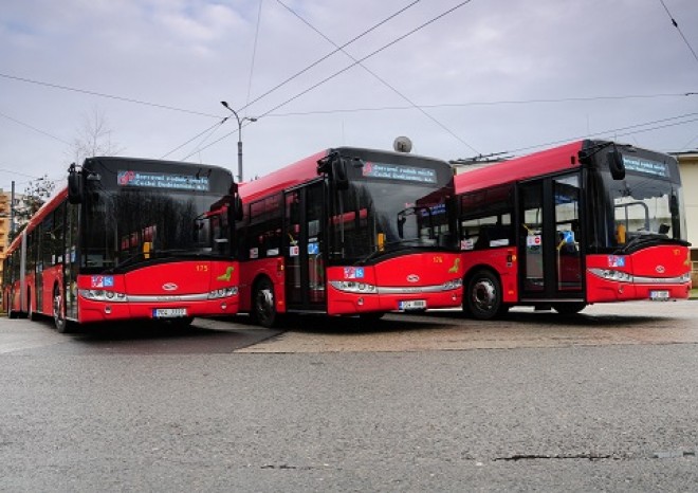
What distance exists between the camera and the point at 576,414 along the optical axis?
487 centimetres

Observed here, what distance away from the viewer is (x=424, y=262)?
11.0 meters

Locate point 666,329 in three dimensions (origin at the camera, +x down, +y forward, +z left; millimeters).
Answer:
(1266, 10320, -4845)

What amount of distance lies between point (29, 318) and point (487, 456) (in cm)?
1912

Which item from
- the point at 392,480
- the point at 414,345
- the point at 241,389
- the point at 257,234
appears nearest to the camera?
the point at 392,480

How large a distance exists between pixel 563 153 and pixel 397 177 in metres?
3.00

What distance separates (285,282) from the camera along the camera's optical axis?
12.2 metres

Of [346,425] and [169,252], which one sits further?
[169,252]

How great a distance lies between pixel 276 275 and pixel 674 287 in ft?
22.7

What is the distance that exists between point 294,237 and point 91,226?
3375mm

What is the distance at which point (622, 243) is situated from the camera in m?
11.0

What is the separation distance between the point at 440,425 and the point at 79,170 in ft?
25.7

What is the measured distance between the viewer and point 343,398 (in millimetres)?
5660

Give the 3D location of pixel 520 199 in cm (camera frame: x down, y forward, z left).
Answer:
(-88, 1262, -321)

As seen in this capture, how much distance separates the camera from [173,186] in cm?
1101

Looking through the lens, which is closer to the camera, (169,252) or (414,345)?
(414,345)

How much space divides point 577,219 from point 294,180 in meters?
4.90

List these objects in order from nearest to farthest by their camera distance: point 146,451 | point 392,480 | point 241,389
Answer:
point 392,480 < point 146,451 < point 241,389

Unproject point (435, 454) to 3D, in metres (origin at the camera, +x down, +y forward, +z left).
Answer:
(1.23, 3.99, -0.51)

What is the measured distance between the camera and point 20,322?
18.3 meters

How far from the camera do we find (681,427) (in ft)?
14.5

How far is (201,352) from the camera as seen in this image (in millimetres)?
8891

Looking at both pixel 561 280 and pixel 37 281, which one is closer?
pixel 561 280
